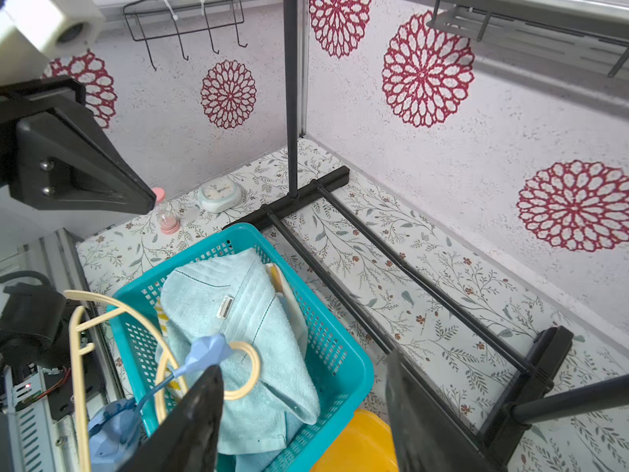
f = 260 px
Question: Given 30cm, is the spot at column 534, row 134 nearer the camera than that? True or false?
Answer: false

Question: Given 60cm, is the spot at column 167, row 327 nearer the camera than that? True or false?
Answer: true

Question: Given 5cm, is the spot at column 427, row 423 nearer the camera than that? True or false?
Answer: false

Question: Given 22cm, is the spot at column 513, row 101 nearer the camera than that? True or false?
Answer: false

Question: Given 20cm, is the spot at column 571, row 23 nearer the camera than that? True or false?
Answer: false

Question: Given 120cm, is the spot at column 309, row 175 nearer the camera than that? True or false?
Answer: true

